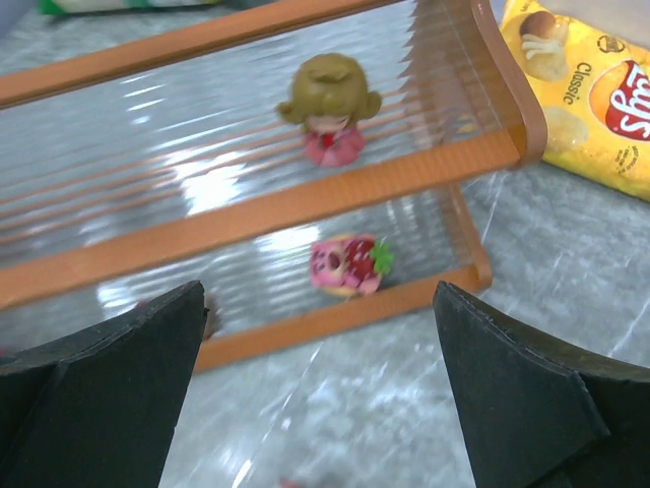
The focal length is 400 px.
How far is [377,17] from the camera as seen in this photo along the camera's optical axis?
247mm

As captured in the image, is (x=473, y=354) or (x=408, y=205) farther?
(x=408, y=205)

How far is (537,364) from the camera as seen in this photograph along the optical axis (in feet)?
0.244

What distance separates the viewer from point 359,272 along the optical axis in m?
0.304

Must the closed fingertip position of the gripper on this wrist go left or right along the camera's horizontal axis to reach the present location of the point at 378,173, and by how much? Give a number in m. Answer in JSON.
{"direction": "right", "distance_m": 0.029}

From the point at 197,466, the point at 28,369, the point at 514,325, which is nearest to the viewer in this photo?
the point at 28,369

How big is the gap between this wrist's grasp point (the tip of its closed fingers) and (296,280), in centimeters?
20.3

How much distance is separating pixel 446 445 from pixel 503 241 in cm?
17.6

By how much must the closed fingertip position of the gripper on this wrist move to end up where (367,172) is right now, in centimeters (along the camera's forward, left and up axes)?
(5.6, -2.3, 5.4)

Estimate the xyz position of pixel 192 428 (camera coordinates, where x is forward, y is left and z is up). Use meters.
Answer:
(0.319, 0.113, -0.150)

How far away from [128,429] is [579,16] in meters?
0.494

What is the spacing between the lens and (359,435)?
310 mm

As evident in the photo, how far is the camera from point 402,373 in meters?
0.322

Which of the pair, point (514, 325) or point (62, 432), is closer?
point (62, 432)

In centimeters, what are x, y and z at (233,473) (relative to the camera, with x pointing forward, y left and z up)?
(30.7, 7.8, -17.9)

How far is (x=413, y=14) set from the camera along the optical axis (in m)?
0.247

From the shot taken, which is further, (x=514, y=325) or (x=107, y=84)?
(x=107, y=84)

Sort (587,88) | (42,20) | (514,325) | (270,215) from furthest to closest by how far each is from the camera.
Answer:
(42,20)
(587,88)
(270,215)
(514,325)

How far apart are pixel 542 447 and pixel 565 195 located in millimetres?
346

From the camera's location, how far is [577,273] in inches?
13.33

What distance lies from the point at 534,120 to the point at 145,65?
219mm

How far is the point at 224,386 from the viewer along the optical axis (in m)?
0.327

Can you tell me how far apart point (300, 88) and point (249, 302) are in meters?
0.218

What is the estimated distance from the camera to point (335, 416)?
0.315m

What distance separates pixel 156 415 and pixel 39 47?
52.6 centimetres

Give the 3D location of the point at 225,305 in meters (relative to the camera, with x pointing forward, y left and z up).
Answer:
(0.346, 0.093, -0.055)

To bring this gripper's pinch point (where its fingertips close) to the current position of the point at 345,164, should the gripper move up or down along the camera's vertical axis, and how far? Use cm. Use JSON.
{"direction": "up", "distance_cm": 5.9}
